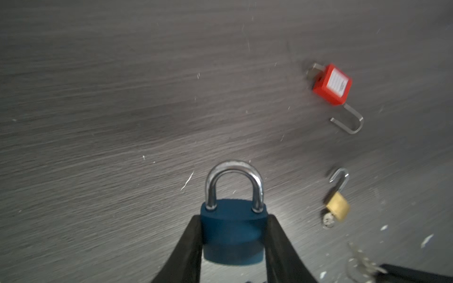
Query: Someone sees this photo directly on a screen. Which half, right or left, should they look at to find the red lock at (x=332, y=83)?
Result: right
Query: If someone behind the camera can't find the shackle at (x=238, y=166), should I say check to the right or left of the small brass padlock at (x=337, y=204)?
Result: left
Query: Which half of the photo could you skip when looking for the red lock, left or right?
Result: left
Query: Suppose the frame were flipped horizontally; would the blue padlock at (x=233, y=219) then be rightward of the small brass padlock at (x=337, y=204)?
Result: yes
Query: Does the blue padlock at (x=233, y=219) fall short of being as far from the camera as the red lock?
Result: yes
